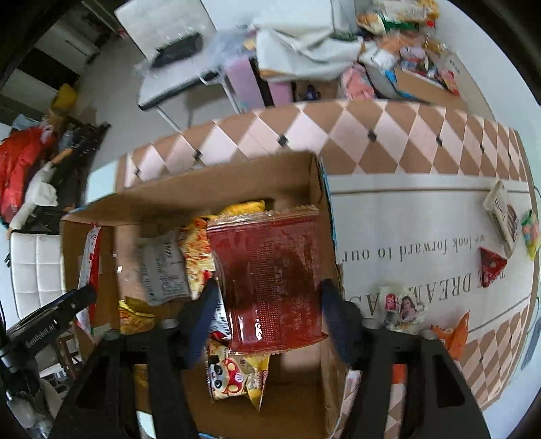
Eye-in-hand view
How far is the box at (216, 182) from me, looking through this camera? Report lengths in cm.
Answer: 16.2 cm
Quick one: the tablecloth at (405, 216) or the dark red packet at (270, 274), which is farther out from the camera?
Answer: the tablecloth
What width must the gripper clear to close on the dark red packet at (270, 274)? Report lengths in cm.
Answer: 4.9 cm
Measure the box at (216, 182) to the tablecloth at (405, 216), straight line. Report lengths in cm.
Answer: 21.5 cm
